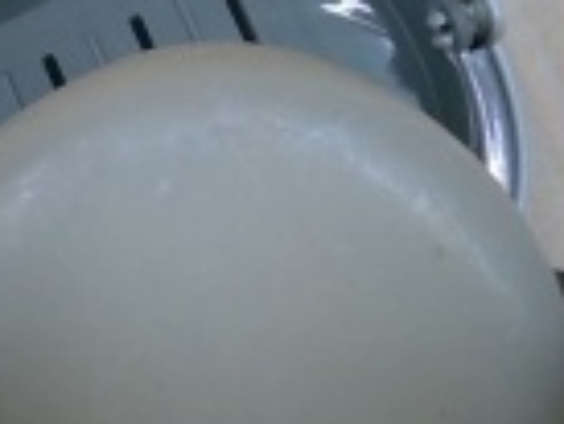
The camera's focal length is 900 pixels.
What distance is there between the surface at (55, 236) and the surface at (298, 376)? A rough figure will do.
roughly 2 cm
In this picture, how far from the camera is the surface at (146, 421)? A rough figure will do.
roughly 7 cm
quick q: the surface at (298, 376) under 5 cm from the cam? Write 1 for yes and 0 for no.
0
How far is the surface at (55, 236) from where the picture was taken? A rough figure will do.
roughly 7 cm
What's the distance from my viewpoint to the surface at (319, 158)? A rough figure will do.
roughly 7 cm
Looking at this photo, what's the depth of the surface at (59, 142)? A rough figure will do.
roughly 7 cm
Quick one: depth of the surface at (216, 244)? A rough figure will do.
roughly 7 cm
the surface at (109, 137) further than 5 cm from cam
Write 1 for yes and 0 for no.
1
